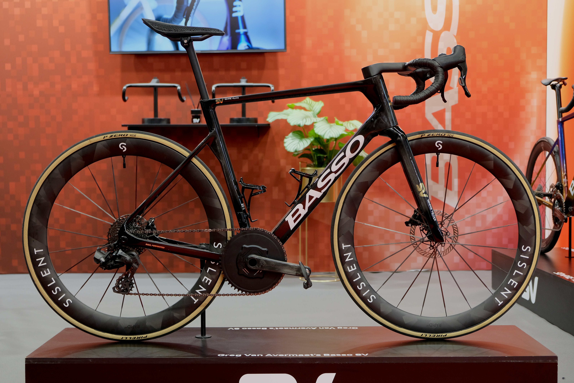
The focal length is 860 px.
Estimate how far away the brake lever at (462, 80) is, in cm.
257.6
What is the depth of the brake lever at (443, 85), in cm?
291.5
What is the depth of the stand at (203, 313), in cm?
282.0
